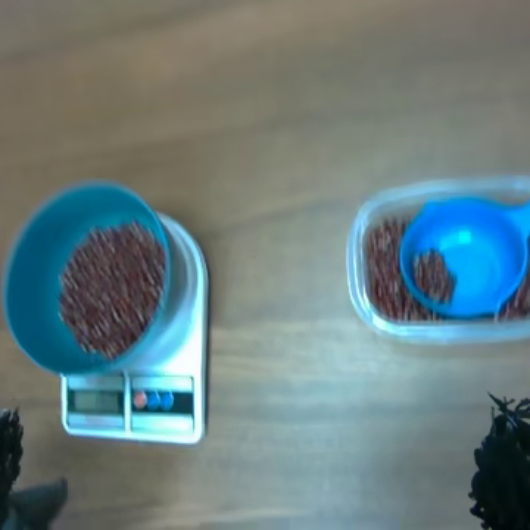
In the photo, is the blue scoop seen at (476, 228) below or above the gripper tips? Above.
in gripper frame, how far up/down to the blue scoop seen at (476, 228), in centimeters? 6.1 centimeters down.
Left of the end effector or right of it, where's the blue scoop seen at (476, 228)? Right.
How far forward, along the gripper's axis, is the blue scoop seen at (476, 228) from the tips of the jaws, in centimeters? Approximately 28.4 centimeters.
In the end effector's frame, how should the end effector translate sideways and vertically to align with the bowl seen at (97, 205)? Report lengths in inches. 5.9 inches left, 2.6 inches down.
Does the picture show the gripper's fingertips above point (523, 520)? Yes.
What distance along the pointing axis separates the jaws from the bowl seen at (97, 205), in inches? Approximately 14.1 inches.
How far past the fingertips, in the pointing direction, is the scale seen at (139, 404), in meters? Approximately 0.289 meters.
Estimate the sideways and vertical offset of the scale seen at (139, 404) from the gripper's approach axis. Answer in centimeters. 11.4 centimeters left, 24.3 centimeters down.
